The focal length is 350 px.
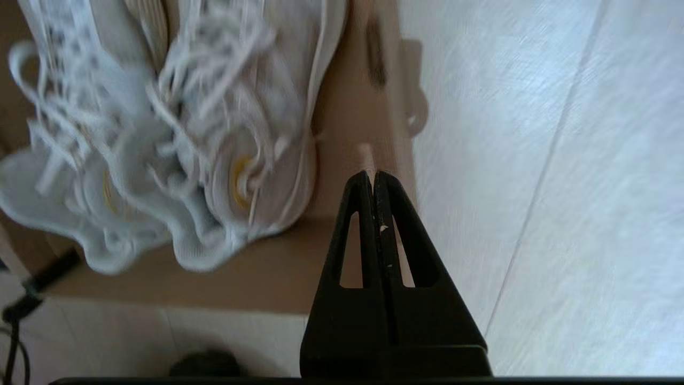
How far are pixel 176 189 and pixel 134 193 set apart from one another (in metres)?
0.024

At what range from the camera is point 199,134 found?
0.657 feet

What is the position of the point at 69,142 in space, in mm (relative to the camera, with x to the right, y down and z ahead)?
(-183, -34, 227)

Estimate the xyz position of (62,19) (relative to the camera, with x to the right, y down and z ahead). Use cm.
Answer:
(-17.8, -11.0, 21.5)

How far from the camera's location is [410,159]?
0.278 meters

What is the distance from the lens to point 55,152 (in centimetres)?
23.3

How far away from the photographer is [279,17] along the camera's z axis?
0.603 feet

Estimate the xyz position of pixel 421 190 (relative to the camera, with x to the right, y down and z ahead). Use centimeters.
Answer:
(6.6, -0.2, 29.0)

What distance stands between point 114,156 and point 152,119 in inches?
1.24

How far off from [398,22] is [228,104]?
0.130m

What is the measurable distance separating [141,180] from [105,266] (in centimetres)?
9.0

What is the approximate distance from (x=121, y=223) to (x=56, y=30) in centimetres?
13.0

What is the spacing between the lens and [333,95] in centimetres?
24.9

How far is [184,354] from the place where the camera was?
516 millimetres

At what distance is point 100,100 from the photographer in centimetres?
21.9

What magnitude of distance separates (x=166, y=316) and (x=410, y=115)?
0.439 m

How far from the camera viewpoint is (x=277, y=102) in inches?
7.83

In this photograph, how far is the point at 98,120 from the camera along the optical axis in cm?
21.9
